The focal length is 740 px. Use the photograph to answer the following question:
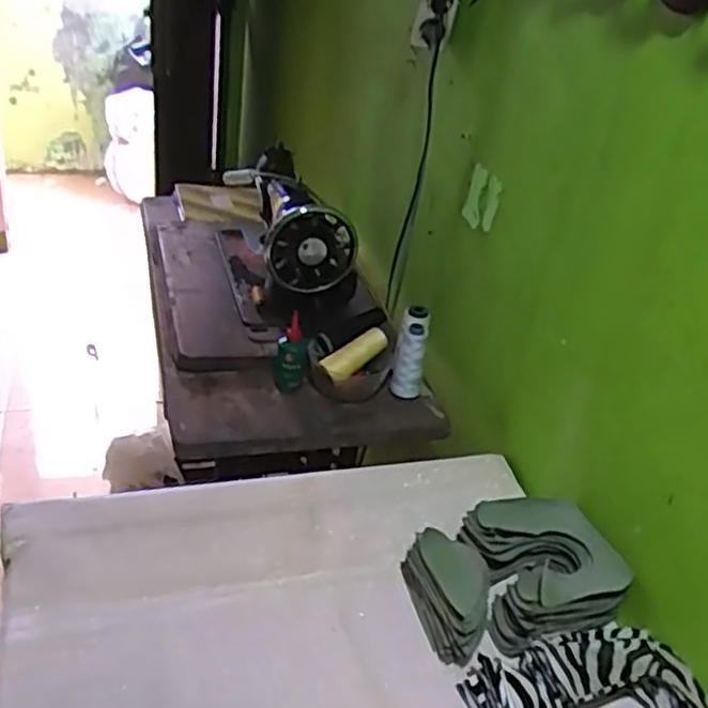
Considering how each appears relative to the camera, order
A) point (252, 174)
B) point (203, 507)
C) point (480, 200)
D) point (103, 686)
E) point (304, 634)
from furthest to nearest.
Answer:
point (252, 174) > point (480, 200) > point (203, 507) > point (304, 634) > point (103, 686)

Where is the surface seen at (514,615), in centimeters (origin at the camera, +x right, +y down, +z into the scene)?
(16.1, 26.2, 73.9)

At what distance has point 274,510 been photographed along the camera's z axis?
857mm

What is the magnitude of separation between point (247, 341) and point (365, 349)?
20.5cm

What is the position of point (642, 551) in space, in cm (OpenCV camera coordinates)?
(29.1, 19.9, 74.5)

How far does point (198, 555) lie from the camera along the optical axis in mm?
803

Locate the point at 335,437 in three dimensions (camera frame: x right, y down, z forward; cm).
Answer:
(-2.6, 11.8, 103.6)

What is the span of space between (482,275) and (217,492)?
50.1 cm

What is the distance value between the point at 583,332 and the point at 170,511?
52.3 centimetres

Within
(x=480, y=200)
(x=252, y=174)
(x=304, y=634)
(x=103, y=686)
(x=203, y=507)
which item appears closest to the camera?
(x=103, y=686)

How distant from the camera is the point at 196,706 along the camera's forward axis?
0.654 meters

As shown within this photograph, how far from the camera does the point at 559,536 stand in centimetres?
81.9

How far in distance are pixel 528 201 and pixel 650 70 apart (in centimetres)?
27.0

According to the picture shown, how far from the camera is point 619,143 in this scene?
0.815 meters

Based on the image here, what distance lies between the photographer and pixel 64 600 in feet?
2.428

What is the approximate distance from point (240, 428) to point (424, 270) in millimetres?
453

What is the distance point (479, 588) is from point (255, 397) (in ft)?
1.537

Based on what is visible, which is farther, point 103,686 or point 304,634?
point 304,634

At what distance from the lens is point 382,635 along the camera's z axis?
0.740 meters

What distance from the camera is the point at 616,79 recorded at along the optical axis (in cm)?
79.2

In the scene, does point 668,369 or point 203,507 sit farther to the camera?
point 203,507

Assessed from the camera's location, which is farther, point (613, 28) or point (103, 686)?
point (613, 28)

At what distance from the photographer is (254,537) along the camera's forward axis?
0.827 metres
